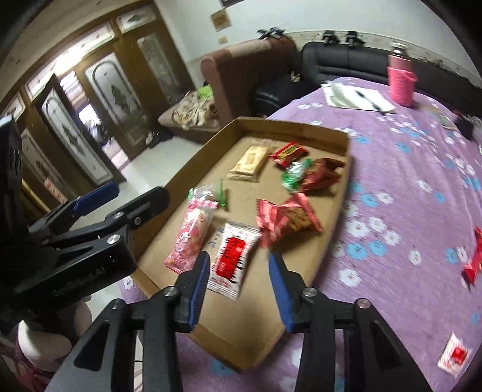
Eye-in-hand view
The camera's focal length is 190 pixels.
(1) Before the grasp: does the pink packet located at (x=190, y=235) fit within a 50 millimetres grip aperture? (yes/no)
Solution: Yes.
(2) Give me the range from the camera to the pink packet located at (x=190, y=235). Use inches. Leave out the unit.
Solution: 7.7
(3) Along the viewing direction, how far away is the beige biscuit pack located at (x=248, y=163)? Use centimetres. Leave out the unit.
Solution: 26.0
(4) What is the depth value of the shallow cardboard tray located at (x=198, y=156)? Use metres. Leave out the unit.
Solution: 0.275
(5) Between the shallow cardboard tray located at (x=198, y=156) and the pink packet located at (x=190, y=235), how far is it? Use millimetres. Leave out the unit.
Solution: 136
